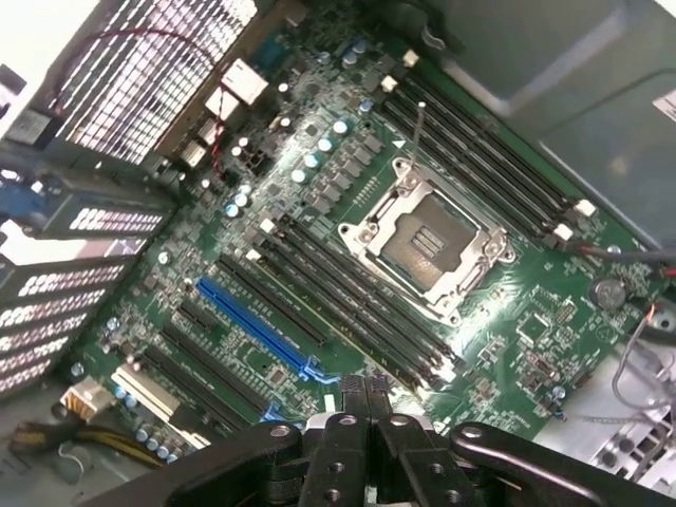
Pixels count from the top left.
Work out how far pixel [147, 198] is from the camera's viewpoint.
9.6 in
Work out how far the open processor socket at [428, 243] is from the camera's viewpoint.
10.8 in
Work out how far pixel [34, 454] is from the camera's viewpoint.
9.2 in
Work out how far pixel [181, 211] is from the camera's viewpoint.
11.0 in
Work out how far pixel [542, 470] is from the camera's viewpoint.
3.3 in
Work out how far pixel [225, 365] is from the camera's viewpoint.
11.2 in
